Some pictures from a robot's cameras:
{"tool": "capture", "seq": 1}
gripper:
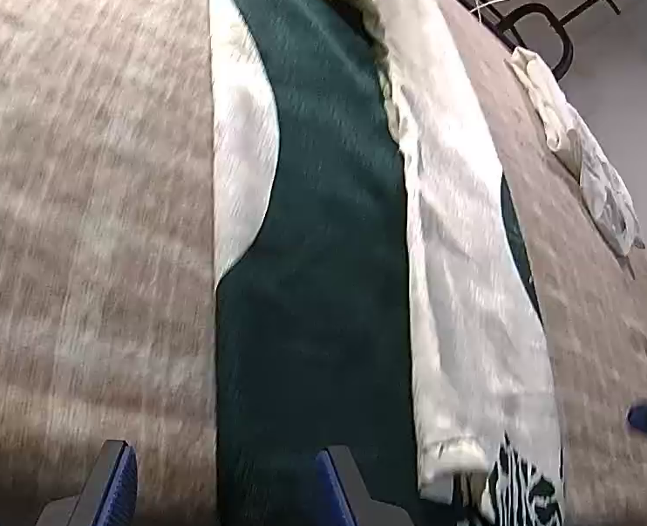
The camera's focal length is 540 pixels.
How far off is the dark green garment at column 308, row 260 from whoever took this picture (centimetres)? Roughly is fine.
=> 21
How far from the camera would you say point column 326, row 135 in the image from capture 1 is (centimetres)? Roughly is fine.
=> 26
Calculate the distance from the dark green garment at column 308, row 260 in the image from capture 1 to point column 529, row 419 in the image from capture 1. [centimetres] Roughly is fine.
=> 16
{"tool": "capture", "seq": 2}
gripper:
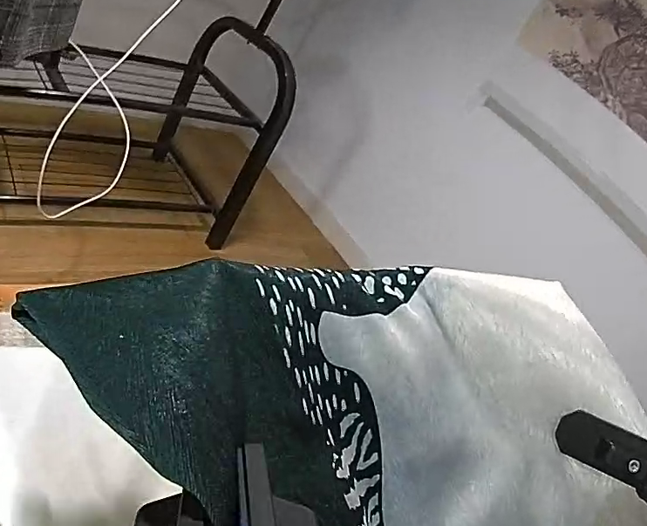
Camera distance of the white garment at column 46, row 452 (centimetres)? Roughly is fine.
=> 16
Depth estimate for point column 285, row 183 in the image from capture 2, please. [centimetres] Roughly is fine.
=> 140
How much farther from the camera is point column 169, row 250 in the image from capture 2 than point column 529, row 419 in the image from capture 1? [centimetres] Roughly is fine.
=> 66
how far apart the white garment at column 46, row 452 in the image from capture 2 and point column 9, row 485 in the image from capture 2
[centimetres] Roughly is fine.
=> 2
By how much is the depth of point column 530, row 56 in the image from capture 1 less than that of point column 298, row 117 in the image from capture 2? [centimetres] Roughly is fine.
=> 73
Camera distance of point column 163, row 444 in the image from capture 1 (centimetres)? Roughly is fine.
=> 14
